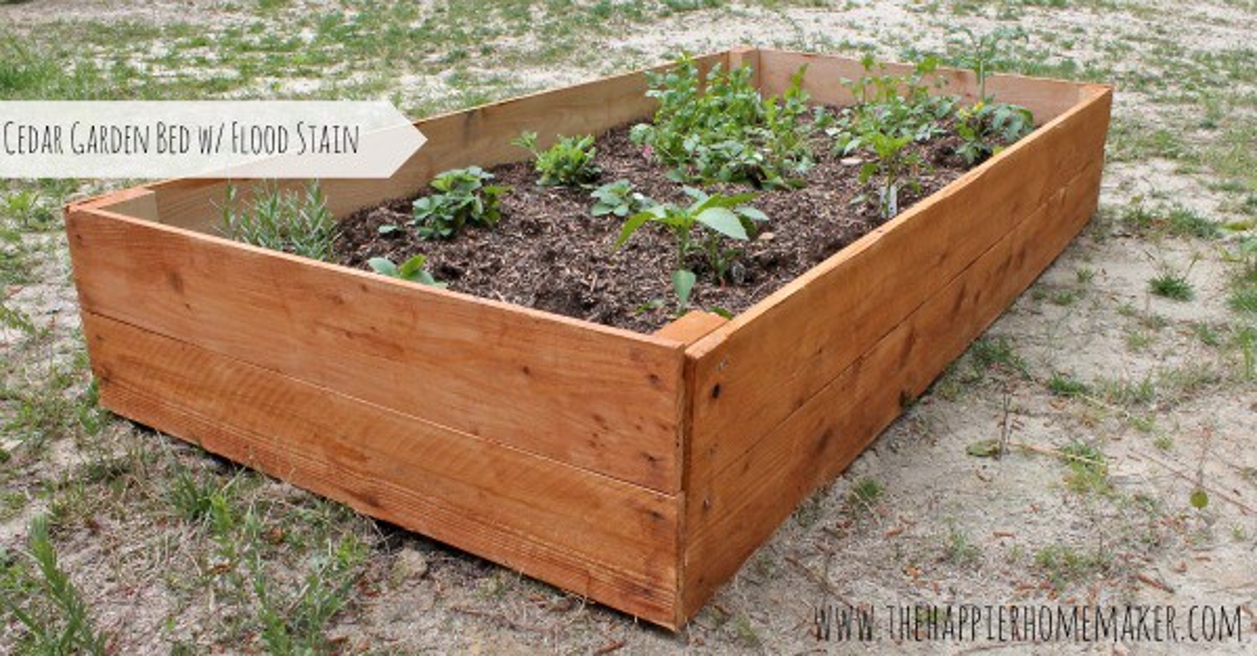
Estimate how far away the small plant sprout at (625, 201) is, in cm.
348.8
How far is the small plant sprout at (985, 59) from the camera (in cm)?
471.3
